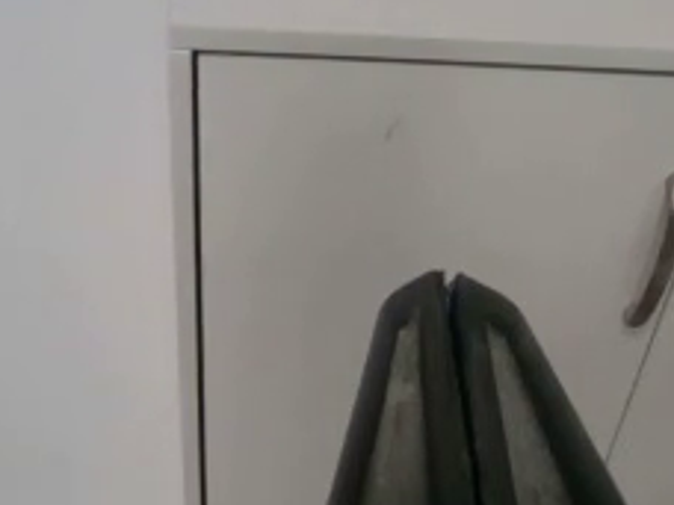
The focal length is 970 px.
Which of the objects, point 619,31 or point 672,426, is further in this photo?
point 672,426

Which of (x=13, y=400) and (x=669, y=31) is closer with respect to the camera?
(x=669, y=31)

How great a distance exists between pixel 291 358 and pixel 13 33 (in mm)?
368

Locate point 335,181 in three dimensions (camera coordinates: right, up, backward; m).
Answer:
(0.000, 0.033, -0.459)

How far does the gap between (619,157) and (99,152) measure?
0.46m

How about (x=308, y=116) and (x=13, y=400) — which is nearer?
(x=308, y=116)

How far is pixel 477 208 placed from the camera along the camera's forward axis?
48.2 cm

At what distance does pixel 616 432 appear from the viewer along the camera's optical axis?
23.68 inches

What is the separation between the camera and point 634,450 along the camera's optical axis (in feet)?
2.02

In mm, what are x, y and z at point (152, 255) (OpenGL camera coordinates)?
(-161, -4, -849)

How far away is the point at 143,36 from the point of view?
2.428 feet

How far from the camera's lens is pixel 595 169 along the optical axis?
18.90 inches

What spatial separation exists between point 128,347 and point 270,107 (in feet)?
1.73

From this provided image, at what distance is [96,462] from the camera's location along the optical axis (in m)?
0.99

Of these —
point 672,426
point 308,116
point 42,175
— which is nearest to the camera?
point 308,116

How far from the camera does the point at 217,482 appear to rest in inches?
22.48

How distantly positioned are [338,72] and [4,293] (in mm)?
540

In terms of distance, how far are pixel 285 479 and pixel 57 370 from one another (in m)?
0.41

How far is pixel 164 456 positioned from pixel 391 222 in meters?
0.60

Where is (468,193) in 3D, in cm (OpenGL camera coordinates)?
(6.5, 2.8, -47.7)

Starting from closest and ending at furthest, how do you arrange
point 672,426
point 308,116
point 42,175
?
point 308,116
point 672,426
point 42,175

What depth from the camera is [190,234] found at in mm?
459

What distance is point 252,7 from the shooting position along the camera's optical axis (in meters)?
0.43
